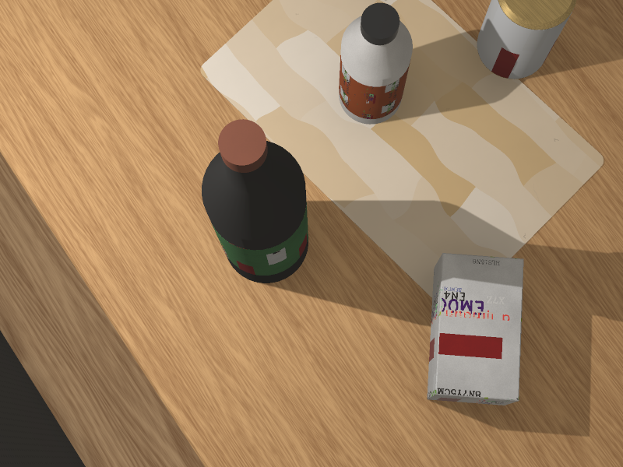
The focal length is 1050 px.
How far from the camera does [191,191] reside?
0.959 metres

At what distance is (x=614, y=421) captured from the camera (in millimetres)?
912

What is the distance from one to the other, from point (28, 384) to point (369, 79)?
110.4 cm

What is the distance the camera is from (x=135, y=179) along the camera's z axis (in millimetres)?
962

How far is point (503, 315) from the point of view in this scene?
2.828ft

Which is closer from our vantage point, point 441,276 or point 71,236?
point 441,276

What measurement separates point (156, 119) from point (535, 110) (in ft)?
1.149

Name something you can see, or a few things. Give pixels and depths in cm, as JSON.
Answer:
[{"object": "can", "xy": [521, 34], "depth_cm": 87.8}]

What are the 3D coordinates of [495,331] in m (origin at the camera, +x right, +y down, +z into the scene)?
(0.150, 0.080, 0.859)

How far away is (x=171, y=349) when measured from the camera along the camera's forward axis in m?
0.929

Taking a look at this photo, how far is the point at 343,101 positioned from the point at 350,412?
27.8 cm

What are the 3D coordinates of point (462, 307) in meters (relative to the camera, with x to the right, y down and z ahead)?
(0.124, 0.060, 0.864)

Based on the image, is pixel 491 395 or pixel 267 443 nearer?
pixel 491 395

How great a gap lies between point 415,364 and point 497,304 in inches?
4.05

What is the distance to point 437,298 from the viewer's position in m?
0.891

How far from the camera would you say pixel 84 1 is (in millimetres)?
1000

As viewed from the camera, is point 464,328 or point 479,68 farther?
point 479,68

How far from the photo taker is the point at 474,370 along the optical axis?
853 millimetres
